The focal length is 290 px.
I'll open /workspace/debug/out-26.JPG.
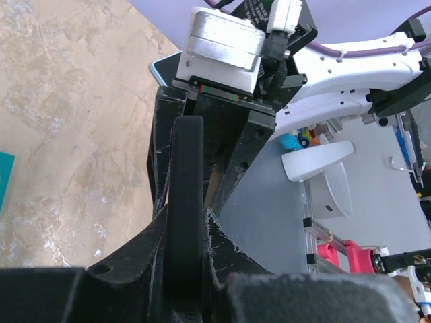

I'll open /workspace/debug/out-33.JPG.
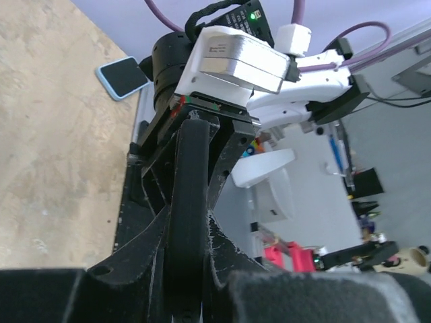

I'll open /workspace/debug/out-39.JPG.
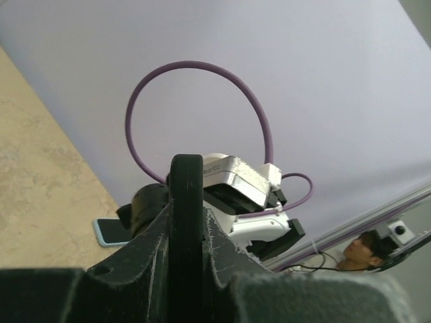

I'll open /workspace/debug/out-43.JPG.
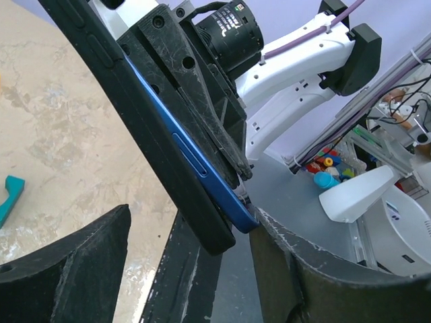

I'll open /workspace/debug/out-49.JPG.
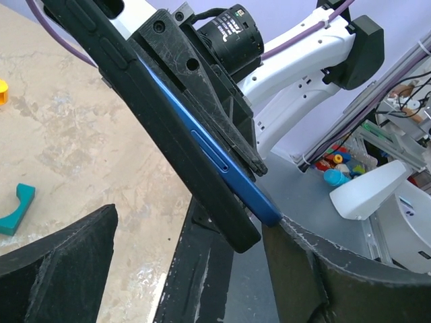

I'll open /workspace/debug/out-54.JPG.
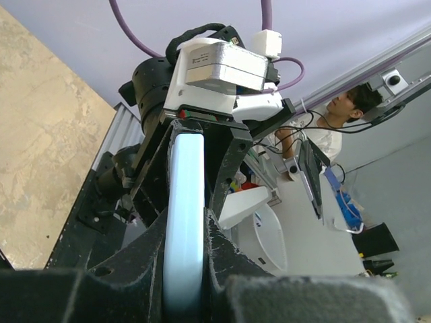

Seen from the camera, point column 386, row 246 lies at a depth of 236.8 cm.
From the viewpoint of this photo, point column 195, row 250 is 8.9 cm away.
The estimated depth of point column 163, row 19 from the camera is 66.6 cm.
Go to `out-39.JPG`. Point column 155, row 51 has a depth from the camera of 76.5 cm.
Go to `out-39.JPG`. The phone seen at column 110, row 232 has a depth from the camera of 73.3 cm.
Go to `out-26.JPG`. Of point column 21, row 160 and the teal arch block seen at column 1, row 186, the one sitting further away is point column 21, row 160.
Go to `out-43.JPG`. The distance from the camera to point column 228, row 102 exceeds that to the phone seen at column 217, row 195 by 10.2 cm.
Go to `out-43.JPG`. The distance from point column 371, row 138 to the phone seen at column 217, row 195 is 144.8 cm.
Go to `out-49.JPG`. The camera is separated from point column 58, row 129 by 56.4 cm.
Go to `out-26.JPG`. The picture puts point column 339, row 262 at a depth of 101.0 cm.
